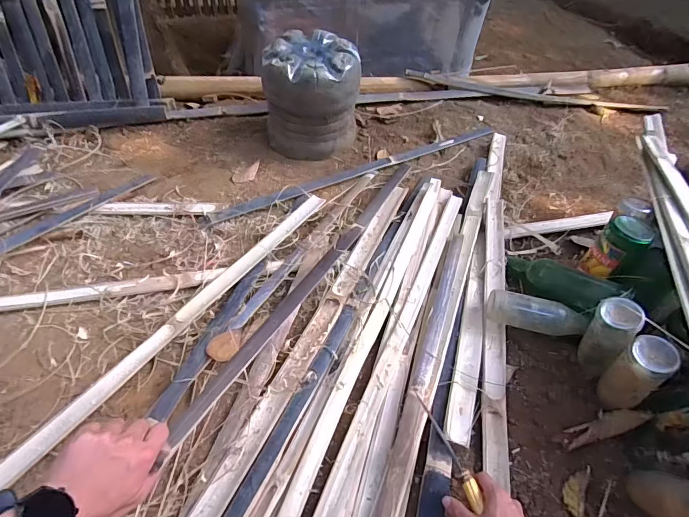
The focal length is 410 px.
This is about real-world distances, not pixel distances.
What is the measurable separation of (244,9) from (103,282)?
99.8 cm

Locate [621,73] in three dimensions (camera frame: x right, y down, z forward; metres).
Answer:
(0.992, -0.664, 1.455)

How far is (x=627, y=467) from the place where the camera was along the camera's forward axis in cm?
60.9

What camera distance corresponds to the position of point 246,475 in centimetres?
58.5

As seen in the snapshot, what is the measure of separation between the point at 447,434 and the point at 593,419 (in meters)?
0.241

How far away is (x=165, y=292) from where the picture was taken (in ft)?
2.619

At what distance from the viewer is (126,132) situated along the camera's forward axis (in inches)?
44.23

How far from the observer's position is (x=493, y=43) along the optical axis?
1958 mm

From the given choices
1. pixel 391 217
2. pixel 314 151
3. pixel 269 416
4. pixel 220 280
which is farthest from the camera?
pixel 314 151

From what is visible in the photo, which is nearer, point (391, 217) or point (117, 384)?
point (117, 384)

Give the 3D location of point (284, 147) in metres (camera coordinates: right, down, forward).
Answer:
(-0.156, -0.290, 1.067)

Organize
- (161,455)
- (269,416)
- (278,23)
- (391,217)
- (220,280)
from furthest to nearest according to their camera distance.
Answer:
(278,23) → (391,217) → (220,280) → (269,416) → (161,455)

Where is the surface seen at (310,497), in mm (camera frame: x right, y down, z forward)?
(-49, 343, 583)

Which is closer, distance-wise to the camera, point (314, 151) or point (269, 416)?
point (269, 416)

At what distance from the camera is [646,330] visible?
1.904 feet

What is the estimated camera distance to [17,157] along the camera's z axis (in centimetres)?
101.1

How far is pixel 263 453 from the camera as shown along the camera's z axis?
1.980 feet

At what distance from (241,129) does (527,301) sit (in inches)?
34.76

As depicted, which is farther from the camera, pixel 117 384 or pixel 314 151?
pixel 314 151

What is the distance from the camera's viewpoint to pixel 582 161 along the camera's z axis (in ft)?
3.910

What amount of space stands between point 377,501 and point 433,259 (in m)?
0.463

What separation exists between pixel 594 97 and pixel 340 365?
131.5 centimetres

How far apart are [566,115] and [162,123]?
1247mm
